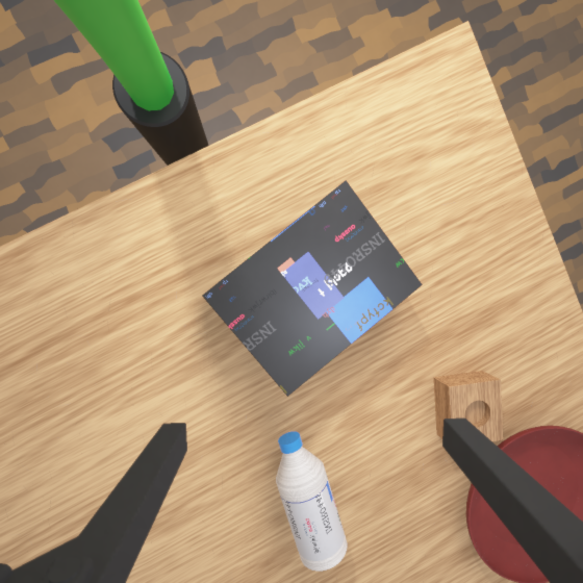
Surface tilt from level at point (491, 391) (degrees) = 0
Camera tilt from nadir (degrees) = 9
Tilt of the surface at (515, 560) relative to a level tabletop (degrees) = 28
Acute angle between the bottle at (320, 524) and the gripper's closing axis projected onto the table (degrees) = 74
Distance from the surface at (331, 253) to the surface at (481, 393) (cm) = 29.4
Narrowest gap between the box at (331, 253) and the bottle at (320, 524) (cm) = 6.9
